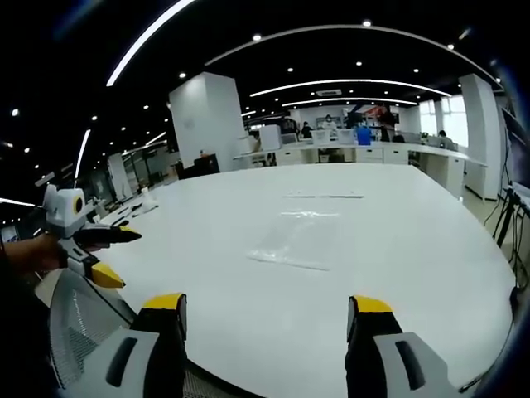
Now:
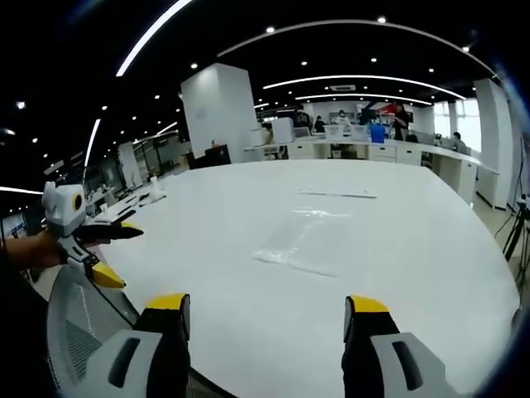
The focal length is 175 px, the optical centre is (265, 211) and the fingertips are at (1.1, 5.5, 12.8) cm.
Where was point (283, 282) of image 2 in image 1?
[279, 279]
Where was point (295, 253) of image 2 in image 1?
[289, 252]
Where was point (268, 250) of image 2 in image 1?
[263, 251]
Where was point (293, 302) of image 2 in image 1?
[290, 297]
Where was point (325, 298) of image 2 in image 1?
[322, 293]
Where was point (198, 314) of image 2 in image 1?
[195, 315]
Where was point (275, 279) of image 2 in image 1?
[271, 277]
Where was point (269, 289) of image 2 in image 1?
[266, 286]
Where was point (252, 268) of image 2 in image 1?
[248, 267]
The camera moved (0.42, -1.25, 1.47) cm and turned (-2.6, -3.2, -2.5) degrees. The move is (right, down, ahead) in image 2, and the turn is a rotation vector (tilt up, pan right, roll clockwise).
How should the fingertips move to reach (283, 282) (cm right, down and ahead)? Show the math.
In image 1: (279, 279)
Lens distortion: small
With the camera's turn undone = (279, 279) rotated by (2.6, 3.2, 2.5) degrees = (286, 271)
Parallax in y = 271 - 282 = -11 px
Pixels from centre = 271 - 211 = 60 px
Depth = (focal length * move down - pixels from centre * move ahead) / parallax = (175 * (-1.25) - 60 * 1.47) / (-11) = (-218.75 - 88.2) / (-11) = -306.95 / (-11) = 27.9 cm
Right of the camera ≈ 3.0 cm
Down from the camera ≈ 12.0 cm
Offset = (right, down, depth) - fingertips = (3.0, 12.0, 27.9) - (1.1, 5.5, 12.8) = (1.9, 6.5, 15.1) cm
Between the fingers? no
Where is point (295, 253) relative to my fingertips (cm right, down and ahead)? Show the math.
In image 1: (289, 252)
Lens distortion: small
With the camera's turn undone = (289, 252) rotated by (2.6, 3.2, 2.5) degrees = (297, 245)
Parallax in y = 245 - 253 = -8 px, too small to triangulate
Depth by eye ≈ 33.8 cm
Right of the camera ≈ 5.8 cm
Down from the camera ≈ 8.3 cm
Offset = (right, down, depth) - fingertips = (5.8, 8.3, 33.8) - (1.1, 5.5, 12.8) = (4.7, 2.8, 21.0) cm
Between the fingers? no
